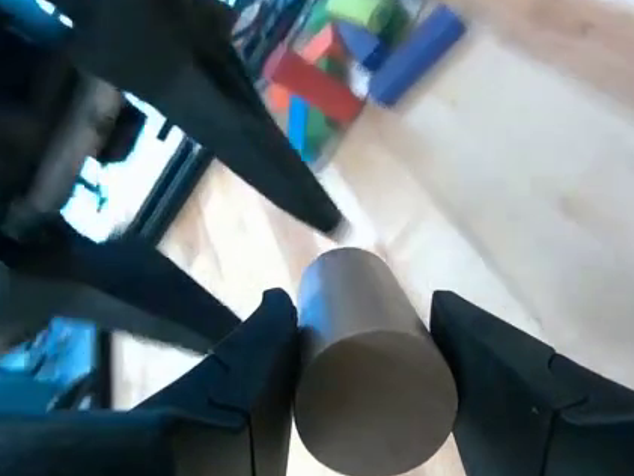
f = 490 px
Need depth of the plain tan wooden cylinder block at (366, 363) from the camera.
(A) 8.5 cm (B) 4.7 cm (C) 1.4 cm (D) 2.6 cm
=> A
distance pixel (407, 336) and the plain tan wooden cylinder block at (366, 363)
=> 0.8 cm.
Is it more than 10 cm from the camera to pixel (407, 336)?
(A) Yes (B) No
=> B
Quick one: depth of pixel (50, 82)?
(A) 13.4 cm (B) 27.6 cm (C) 57.0 cm
=> A
Need the camera-distance difference: pixel (289, 82) minus pixel (303, 339).
(A) 25.7 cm (B) 47.5 cm
=> A
what depth is pixel (583, 234) at
(A) 21.9 cm (B) 11.9 cm (C) 40.1 cm
=> A
